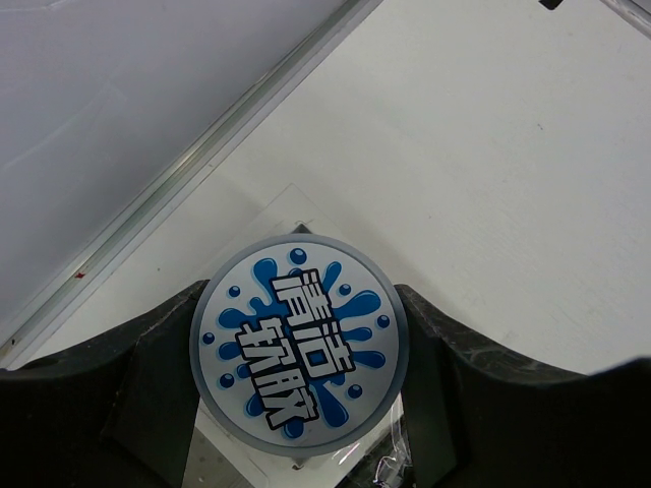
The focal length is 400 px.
Which is at a greater distance from the camera, the spot at (274, 241) or the spot at (117, 277)?
Answer: That would be the spot at (117, 277).
Next, the distance between the spot at (145, 59) and the spot at (237, 111). (in m)
Answer: Roughly 0.123 metres in a straight line.
Give me the range from the camera to the spot at (136, 224). (in m)
Answer: It's 0.347 metres away.
What is the depth value of the spot at (527, 183), in m?
Answer: Roughly 0.322 metres from the viewpoint.
what is distance of the spot at (237, 111) to the camera
(in m)
Answer: 0.363 metres from the camera.
